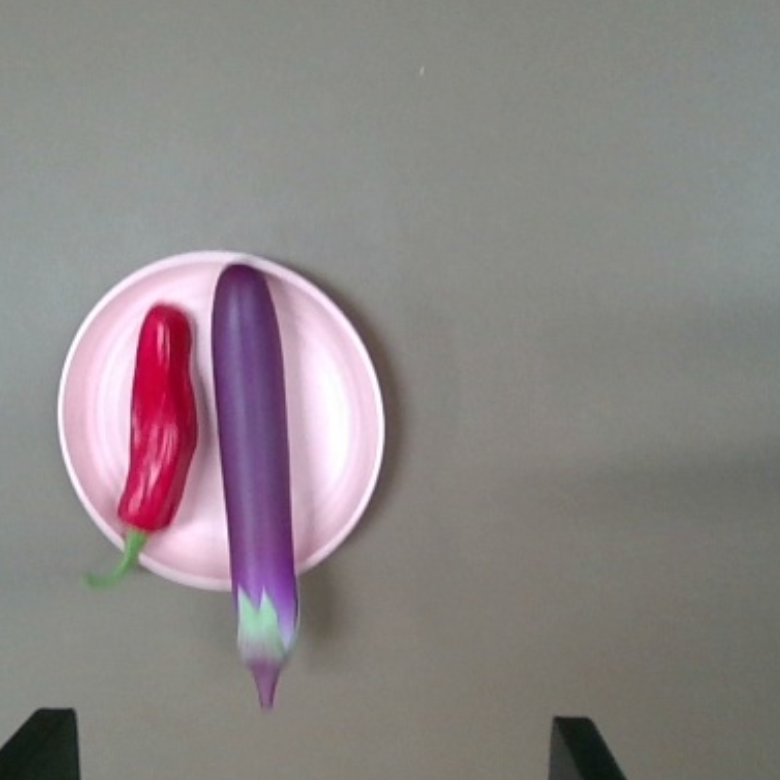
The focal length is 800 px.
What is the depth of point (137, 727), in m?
0.541
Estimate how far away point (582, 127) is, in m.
0.437
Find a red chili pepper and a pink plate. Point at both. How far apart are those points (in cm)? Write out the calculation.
Red chili pepper: pixel (164, 414), depth ≈ 45.6 cm
Pink plate: pixel (334, 400), depth ≈ 47.6 cm
Gap in the image plane ≈ 9.6 cm
Depth gap = 47.6 − 45.6 = 2.0 cm
Straight-line distance = √(gap in the image plane² + depth gap²) = √(9.6² + 2.0²) = 9.8 cm
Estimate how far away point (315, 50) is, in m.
0.448
